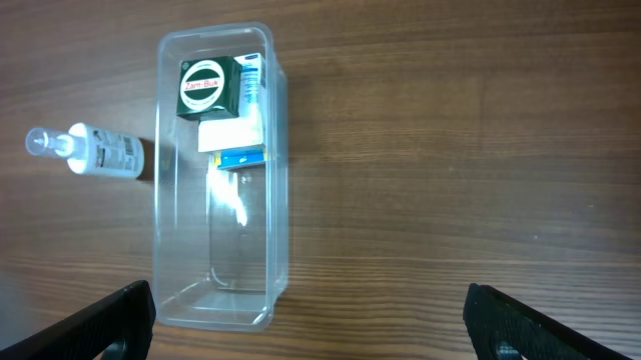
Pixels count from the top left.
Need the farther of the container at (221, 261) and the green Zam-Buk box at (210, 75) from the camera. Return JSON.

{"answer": "container"}

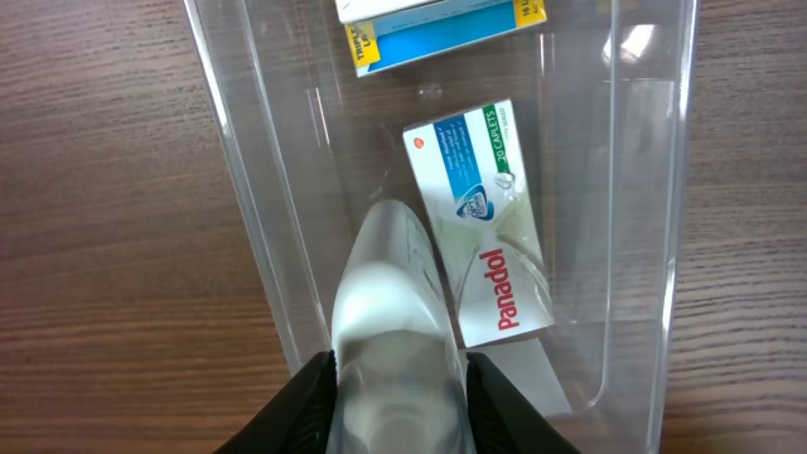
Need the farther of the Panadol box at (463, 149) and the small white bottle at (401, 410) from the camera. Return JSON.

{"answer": "Panadol box"}

